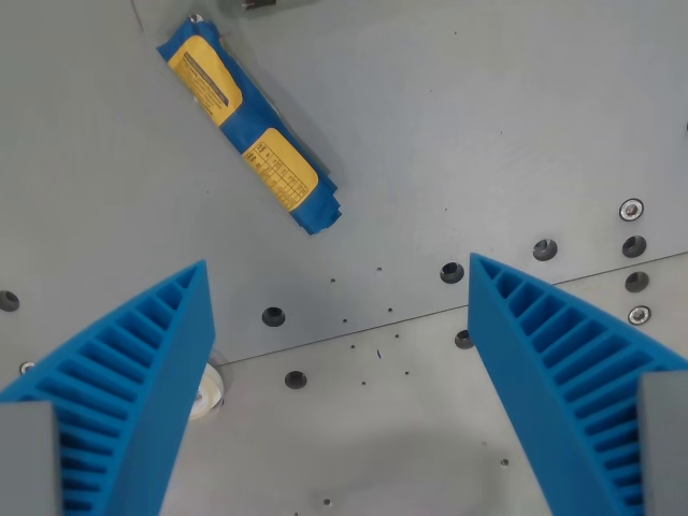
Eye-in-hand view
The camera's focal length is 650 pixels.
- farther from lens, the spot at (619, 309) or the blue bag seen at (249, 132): The spot at (619, 309).
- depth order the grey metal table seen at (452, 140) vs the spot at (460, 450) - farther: The spot at (460, 450).
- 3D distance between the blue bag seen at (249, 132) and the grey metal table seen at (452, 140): 14 centimeters.
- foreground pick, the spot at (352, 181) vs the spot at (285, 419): The spot at (352, 181).
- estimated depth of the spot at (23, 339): 50 centimeters.
